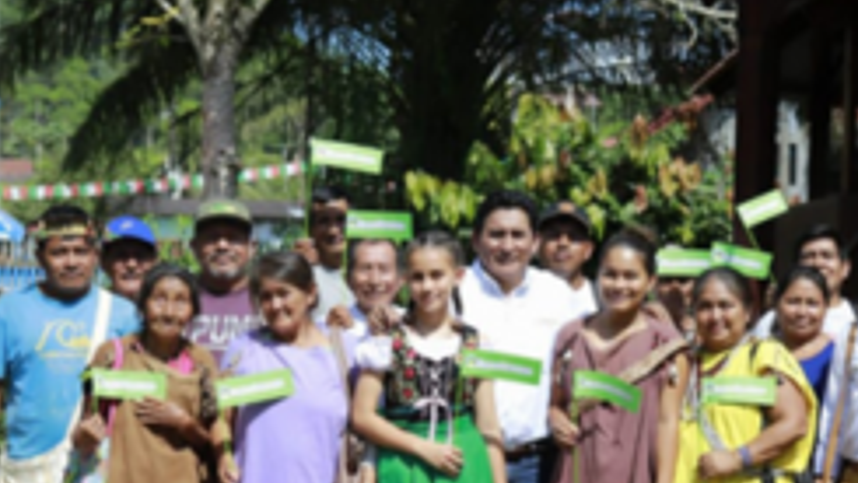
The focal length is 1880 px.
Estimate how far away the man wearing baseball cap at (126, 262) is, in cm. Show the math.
Edges: (129, 214), (129, 300)
True size ~ 31.4 cm
Size in pixels = 300 - 214 = 86 px
Depth = focal length * true size / size in pixels = 1880 * 31.4 / 86 = 686.4 cm
